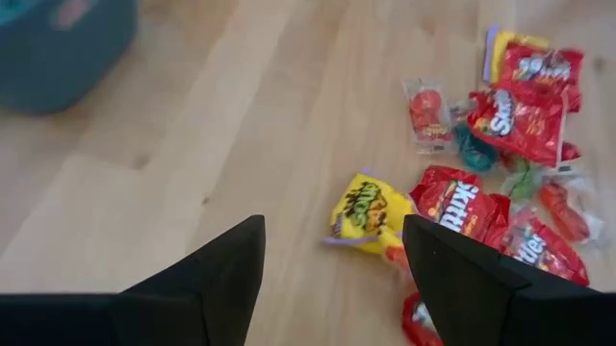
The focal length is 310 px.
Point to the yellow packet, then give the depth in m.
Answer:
[367, 208], 0.197 m

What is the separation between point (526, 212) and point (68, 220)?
0.313m

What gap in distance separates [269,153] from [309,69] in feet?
0.290

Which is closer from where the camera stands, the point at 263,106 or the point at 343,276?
the point at 343,276

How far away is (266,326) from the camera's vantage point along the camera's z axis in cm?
18.4

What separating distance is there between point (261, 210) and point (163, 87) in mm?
121

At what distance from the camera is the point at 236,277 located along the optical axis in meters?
0.077

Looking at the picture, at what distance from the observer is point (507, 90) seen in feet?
0.881

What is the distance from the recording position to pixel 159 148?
21.4 cm

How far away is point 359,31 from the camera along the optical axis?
0.296 m

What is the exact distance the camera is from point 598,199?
0.888ft

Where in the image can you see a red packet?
(521, 119)

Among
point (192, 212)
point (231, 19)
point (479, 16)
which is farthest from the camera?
point (479, 16)

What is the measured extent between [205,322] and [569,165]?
0.307 metres

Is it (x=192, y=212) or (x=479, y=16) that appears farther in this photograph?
(x=479, y=16)

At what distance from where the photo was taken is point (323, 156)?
0.236 meters

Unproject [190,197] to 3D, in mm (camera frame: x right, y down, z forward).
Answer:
(-79, 14, 205)

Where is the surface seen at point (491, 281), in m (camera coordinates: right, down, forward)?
(0.038, 0.022, 0.065)

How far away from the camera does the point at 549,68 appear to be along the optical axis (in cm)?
28.8
